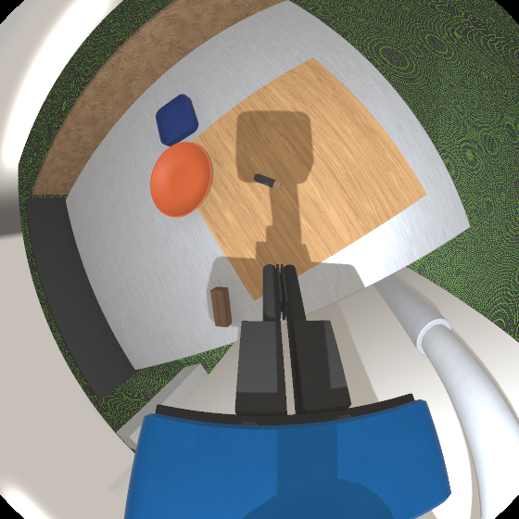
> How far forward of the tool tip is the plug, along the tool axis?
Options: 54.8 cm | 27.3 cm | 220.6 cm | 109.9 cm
27.3 cm
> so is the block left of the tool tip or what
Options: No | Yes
Yes
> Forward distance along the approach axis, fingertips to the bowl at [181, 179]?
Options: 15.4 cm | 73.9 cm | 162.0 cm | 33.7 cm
33.7 cm
